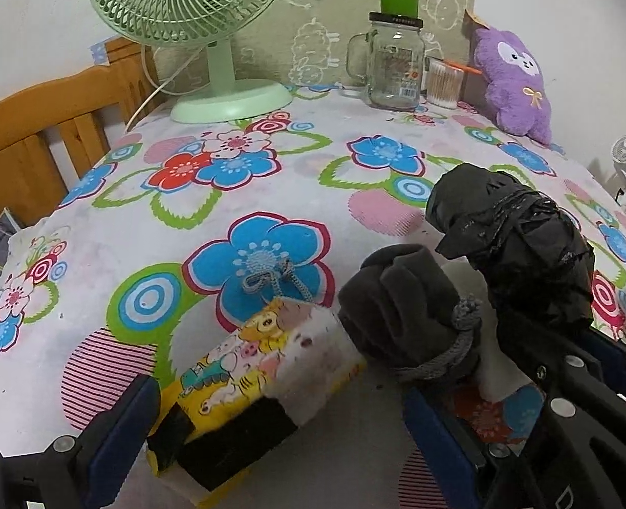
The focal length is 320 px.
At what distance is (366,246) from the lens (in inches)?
7.44

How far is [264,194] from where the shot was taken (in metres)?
0.23

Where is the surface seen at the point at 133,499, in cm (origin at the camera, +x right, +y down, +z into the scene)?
(-6.9, 9.5, 8.0)

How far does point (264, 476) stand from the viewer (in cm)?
9.5

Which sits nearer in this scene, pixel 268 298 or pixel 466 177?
pixel 466 177

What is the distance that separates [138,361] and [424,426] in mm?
127

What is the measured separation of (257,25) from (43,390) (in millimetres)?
554

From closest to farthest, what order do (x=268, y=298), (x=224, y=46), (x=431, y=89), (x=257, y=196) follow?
1. (x=268, y=298)
2. (x=257, y=196)
3. (x=224, y=46)
4. (x=431, y=89)

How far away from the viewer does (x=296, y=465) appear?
10.0 centimetres

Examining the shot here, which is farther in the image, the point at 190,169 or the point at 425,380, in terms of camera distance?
the point at 190,169

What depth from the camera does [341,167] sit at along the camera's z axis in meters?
0.26

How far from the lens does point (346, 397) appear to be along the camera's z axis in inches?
4.76

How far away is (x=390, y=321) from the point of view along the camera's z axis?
0.10 m

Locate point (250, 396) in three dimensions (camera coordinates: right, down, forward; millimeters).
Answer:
(-18, 41, 83)

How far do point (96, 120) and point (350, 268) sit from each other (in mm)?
594

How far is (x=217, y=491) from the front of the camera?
7.3 cm

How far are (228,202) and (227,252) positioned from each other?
55mm

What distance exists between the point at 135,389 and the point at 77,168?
0.66 meters

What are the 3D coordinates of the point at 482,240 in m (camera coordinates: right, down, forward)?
(0.065, -0.007, 0.108)

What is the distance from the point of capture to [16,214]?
55.0 centimetres

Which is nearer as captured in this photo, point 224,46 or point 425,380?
point 425,380

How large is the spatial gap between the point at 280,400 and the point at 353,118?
13.98 inches

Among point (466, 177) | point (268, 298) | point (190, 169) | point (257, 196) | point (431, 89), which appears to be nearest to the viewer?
point (466, 177)
